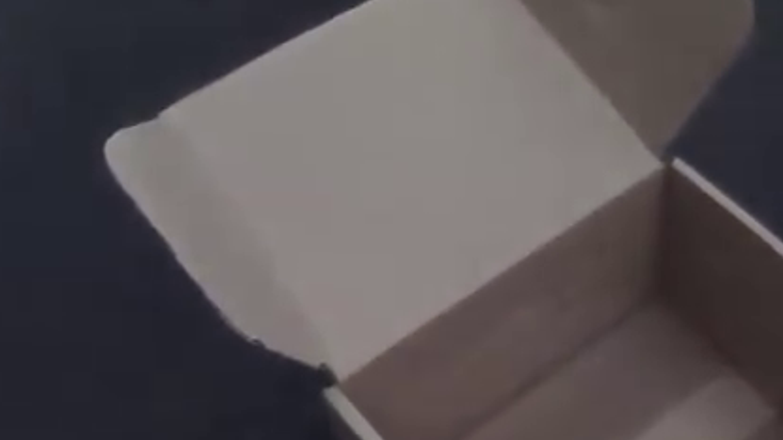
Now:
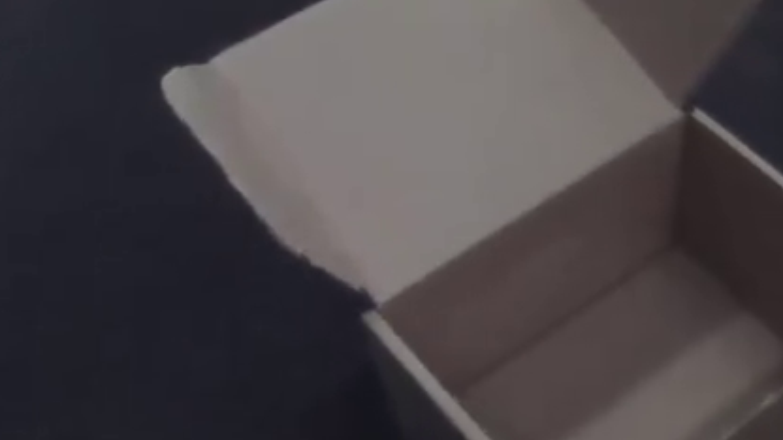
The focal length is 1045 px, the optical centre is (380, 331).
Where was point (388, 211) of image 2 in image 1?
[349, 277]
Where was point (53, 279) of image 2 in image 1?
[8, 333]
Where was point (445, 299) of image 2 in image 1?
[410, 369]
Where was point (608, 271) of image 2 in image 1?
[584, 329]
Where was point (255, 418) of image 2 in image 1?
out of view
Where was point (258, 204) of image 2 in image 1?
[206, 283]
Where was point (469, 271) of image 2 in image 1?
[436, 339]
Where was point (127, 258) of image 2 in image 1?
[83, 312]
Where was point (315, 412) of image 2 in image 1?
out of view
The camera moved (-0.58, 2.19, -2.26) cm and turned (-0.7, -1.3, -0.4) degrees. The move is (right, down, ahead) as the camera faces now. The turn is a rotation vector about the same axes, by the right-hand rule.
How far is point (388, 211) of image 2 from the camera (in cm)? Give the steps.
In image 1: (349, 277)
Lens distortion: small
With the camera's turn undone = (349, 277) rotated by (0.7, 1.3, 0.4) degrees = (373, 264)
Disparity in y = 264 - 211 = 53 px
Pixels from centre = 264 - 331 = -67 px
Depth = (focal length × move down - pixels from centre × move ahead) / disparity = (1045 × 2.19 - (-67) × (-2.26)) / 53 = (2288.55 - 151.42) / 53 = 2137.13 / 53 = 40.3 cm
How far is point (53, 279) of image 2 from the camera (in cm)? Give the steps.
In image 1: (8, 333)
Lens distortion: too large to triangulate
Depth ≈ 55.7 cm
